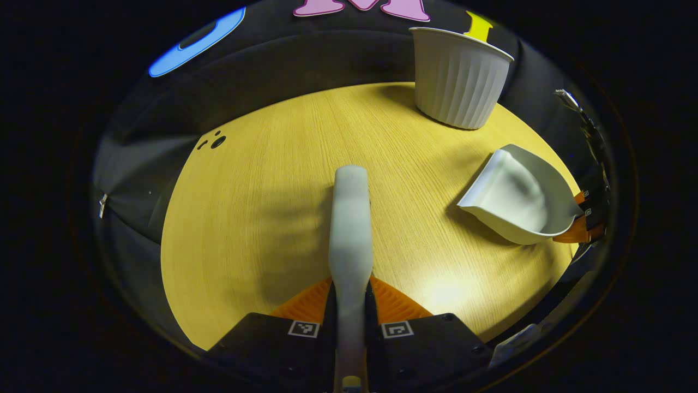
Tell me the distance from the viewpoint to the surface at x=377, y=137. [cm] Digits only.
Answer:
26.8
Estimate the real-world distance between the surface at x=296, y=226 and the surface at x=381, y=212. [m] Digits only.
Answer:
0.103
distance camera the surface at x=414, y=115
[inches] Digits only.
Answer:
11.9
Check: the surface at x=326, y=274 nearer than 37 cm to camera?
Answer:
yes
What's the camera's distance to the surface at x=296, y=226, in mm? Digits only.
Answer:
201
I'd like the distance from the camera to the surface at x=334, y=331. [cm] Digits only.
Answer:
7.1
